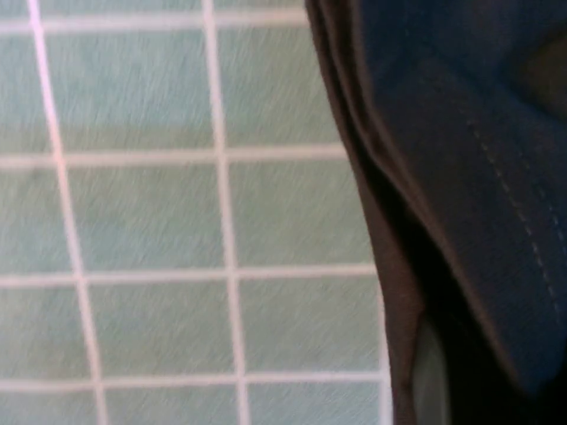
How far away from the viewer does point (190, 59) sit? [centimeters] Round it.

15 cm

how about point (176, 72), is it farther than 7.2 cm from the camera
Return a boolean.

True

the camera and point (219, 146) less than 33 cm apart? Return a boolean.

True

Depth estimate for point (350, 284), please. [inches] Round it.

7 in

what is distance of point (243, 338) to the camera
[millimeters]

171 mm

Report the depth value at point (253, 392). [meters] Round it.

0.18 m

